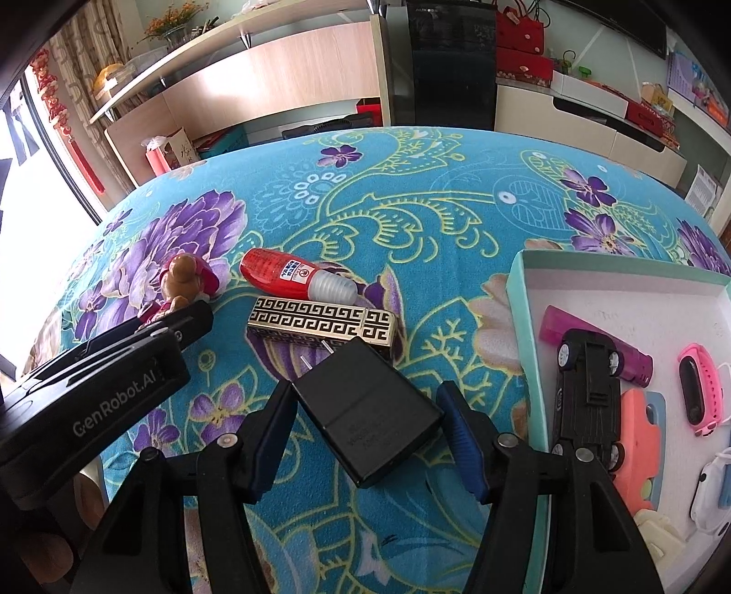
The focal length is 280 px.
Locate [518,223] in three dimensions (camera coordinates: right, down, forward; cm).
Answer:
(11.0, -6.5, 17.2)

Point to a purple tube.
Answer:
[632, 363]

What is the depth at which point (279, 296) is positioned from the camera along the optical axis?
0.159m

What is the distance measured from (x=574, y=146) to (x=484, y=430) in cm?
143.9

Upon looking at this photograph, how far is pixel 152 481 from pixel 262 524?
7.2 cm

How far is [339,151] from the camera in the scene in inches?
9.63

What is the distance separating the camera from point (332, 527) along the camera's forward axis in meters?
0.095

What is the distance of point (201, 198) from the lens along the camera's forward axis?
0.254 metres

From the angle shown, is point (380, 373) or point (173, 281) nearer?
point (380, 373)

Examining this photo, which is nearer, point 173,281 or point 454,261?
point 173,281

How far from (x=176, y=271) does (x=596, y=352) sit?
21.7cm

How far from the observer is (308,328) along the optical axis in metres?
0.138

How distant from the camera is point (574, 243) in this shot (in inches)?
6.18

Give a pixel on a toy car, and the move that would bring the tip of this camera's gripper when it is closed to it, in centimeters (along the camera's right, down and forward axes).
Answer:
(590, 393), offset (9.2, -0.4, -4.5)

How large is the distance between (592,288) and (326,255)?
0.577 ft

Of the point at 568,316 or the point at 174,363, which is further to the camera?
the point at 568,316

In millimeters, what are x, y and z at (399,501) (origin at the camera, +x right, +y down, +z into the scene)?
(15, 80, 100)

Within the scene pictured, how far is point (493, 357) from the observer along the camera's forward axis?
0.128m

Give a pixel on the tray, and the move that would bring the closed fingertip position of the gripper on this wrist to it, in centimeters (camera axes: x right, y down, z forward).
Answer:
(521,320), offset (7.3, -3.4, -1.3)

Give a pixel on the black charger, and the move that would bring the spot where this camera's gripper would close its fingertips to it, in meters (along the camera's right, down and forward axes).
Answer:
[370, 416], offset (0.001, 0.000, -0.033)

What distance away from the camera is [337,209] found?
0.654 feet
